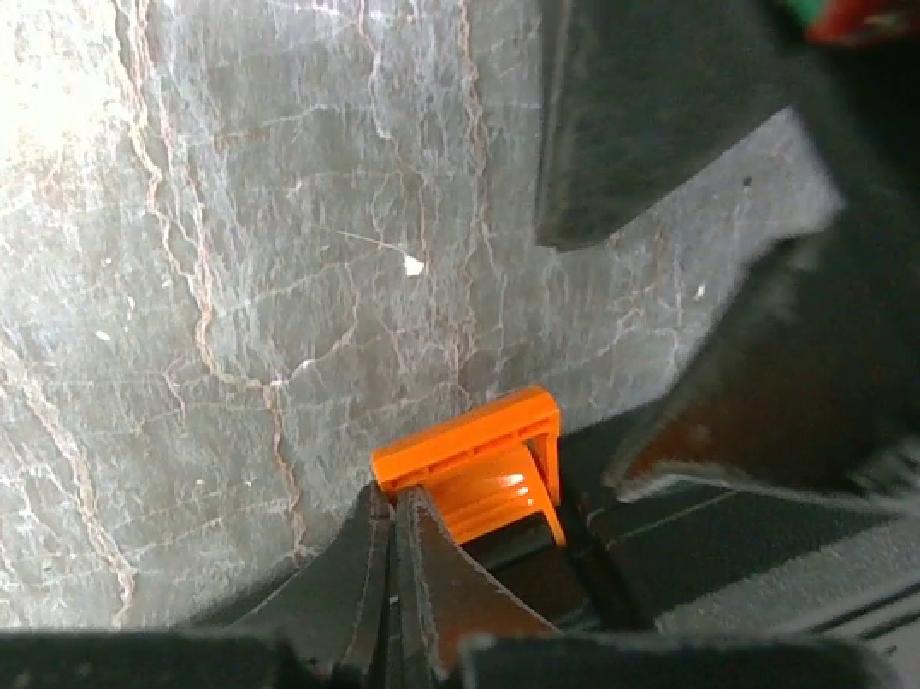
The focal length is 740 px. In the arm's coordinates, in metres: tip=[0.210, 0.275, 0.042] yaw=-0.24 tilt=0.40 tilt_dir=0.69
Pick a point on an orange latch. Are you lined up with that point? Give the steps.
Orange latch: pixel (477, 460)
Going straight down, the gripper lands at: (362, 411)
Error right in the picture ~ 0.015 m
Error up in the picture ~ 0.010 m (measured in the arm's xy plane; from this camera angle, the point appears below the landing spot)
Picture right, in the arm's axes = (cos(yaw), sin(yaw)) = (cos(-0.24), sin(-0.24)) = (0.971, -0.238)
Picture up, in the arm's axes = (-sin(yaw), cos(yaw)) = (0.238, 0.971)
Move = error right * picture right + error up * picture up = 0.015 * (0.971, -0.238) + 0.010 * (0.238, 0.971) = (0.017, 0.006) m
Target = tip + move = (0.210, 0.275) + (0.017, 0.006) = (0.227, 0.281) m
Distance to move = sqrt(0.017**2 + 0.006**2) = 0.018 m
Lined up (within 0.02 m)? 0.018 < 0.02, so yes
